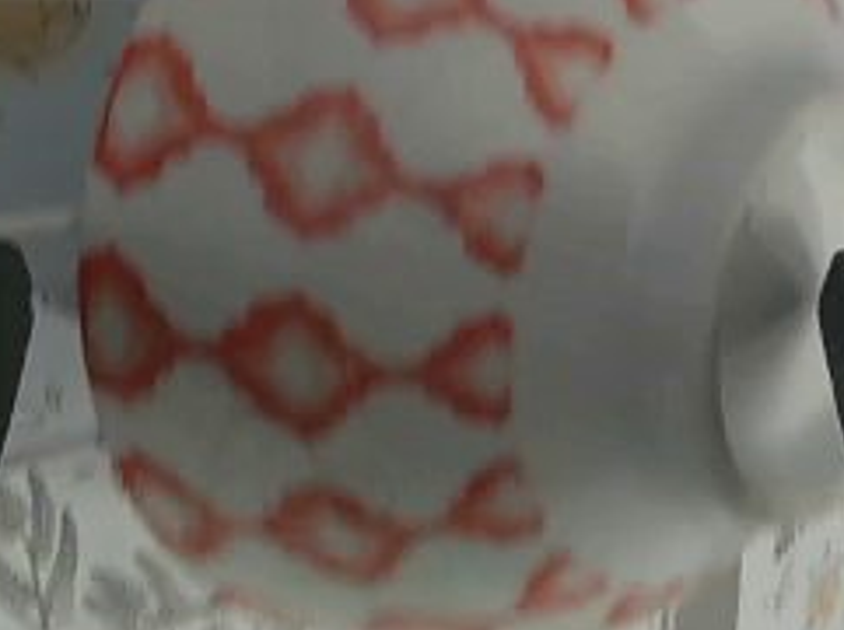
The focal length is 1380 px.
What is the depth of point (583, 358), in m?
0.134
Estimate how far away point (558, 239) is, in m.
0.133
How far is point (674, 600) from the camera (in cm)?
16.2
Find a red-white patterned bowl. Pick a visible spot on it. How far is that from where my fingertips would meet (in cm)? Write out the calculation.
Where the fingertips would meet: at (418, 284), depth ≈ 14.9 cm
Red-white patterned bowl: at (495, 148), depth ≈ 13.3 cm
Ahead = object depth - fingertip depth = 13.3 - 14.9 = -1.6 cm
Right of the fingertips ≈ 0.8 cm
Down from the fingertips ≈ -1.5 cm
Straight-line distance = √(ahead² + right² + down²) = √((-1.6)² + 0.8² + (-1.5)²) = 2.3 cm
